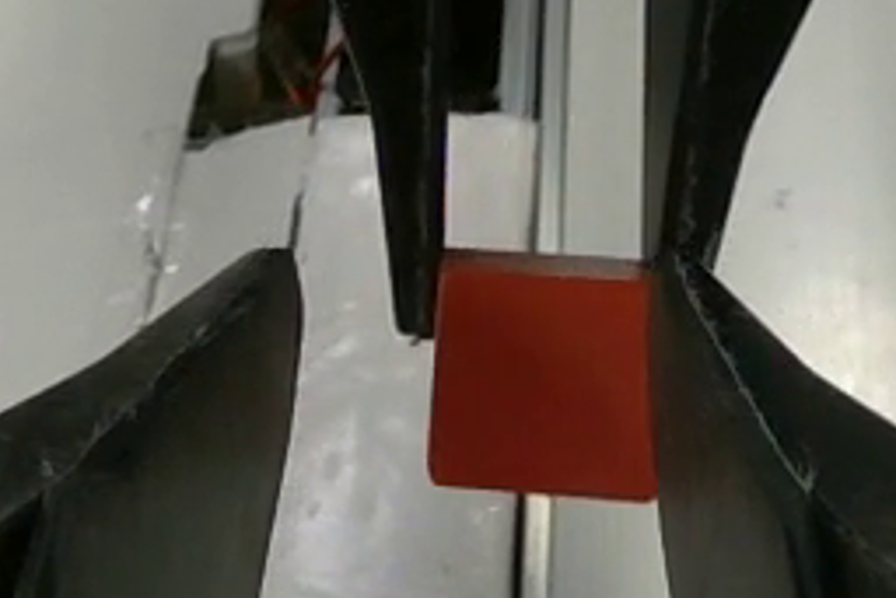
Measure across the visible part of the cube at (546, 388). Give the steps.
Physical size ≈ 3.0 cm
Endpoints: (540, 494), (554, 257)
Apparent size = √((554 - 540)² + (494 - 257)²) = 237 px
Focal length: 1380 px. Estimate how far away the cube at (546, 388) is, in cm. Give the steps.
Depth = focal length · physical size / apparent size = 1380 · 3.0 / 237 = 17.5 cm
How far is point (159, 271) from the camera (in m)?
0.544
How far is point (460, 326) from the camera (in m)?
0.175
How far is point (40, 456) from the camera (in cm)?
8.8
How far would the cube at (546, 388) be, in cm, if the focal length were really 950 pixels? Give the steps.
Depth = focal length · physical size / apparent size = 950 · 3.0 / 237 = 12.0 cm
